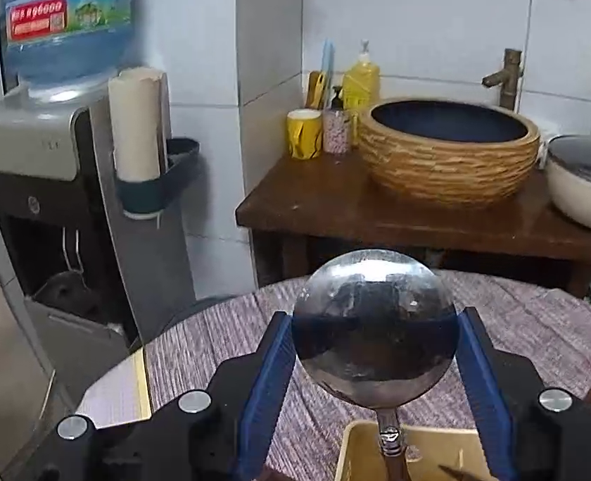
From the viewpoint of this photo, pixel (81, 135) is 23.4 in away.
Pixel (38, 153) sits 23.8 in from the camera.
The distance between the lens and pixel (382, 9) is 37.7 in.
Pixel (120, 30) sits 25.9 in from the camera.
